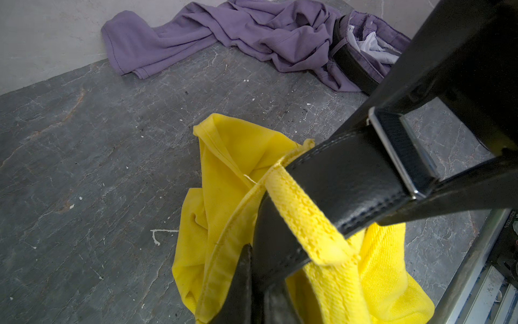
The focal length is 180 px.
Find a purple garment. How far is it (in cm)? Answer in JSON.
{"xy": [283, 33], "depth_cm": 42.5}
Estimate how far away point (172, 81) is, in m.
0.387
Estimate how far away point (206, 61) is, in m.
0.422
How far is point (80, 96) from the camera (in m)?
0.351
